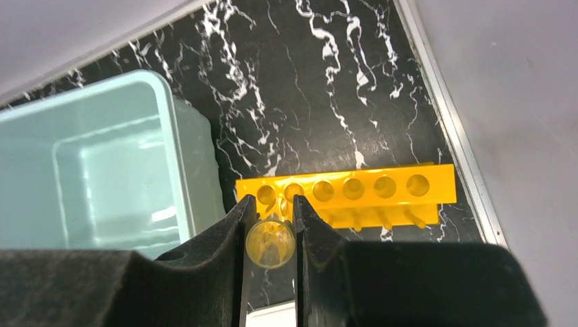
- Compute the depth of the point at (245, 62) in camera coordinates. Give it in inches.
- 17.2 inches
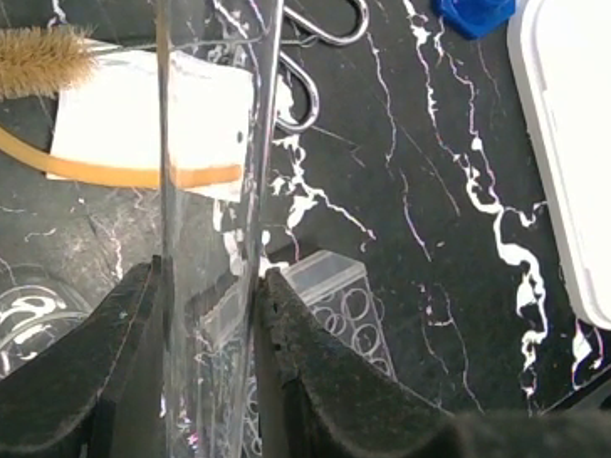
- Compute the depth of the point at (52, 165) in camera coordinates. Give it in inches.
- 11.2 inches
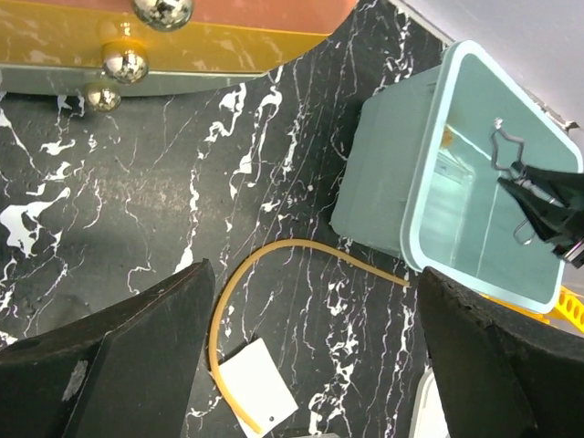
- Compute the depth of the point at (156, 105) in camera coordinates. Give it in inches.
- 13.7 inches
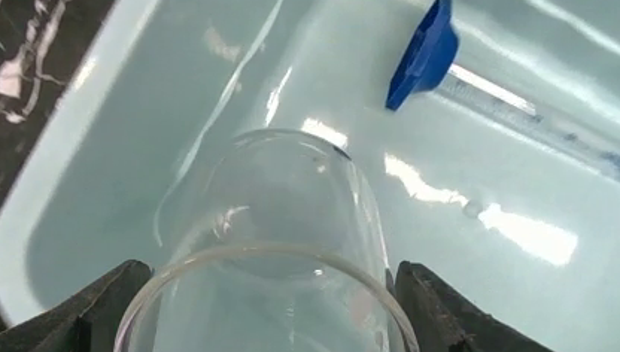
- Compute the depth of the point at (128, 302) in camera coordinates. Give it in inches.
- 5.0 inches
